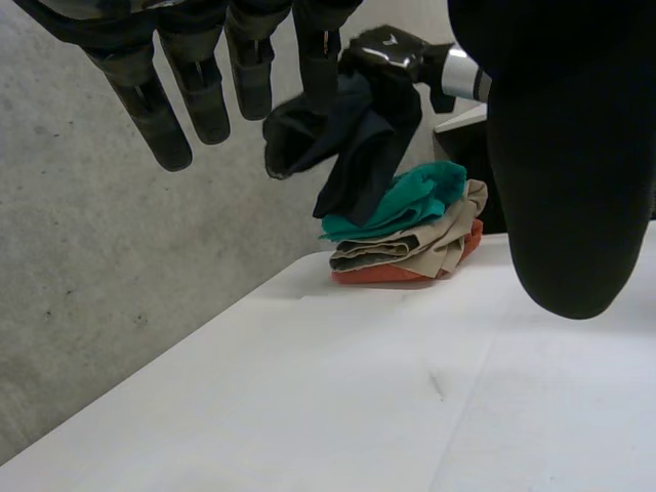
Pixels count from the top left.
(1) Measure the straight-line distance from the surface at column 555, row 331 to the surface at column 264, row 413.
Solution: about 12.8 inches
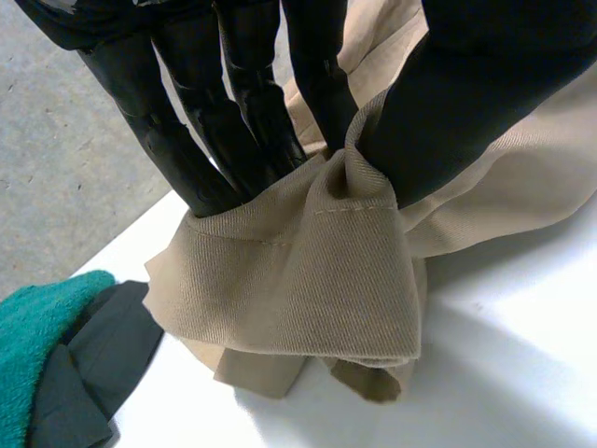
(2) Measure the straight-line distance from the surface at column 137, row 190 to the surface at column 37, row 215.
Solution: about 6.0 inches
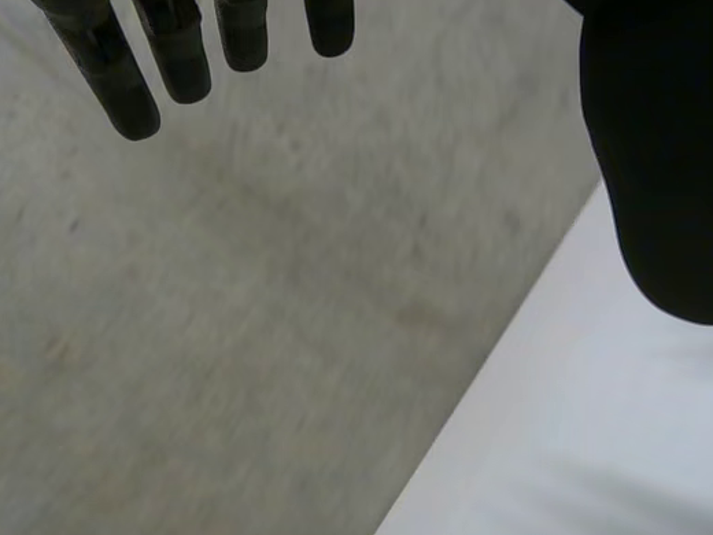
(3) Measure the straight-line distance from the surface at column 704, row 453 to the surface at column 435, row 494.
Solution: about 11.9 inches
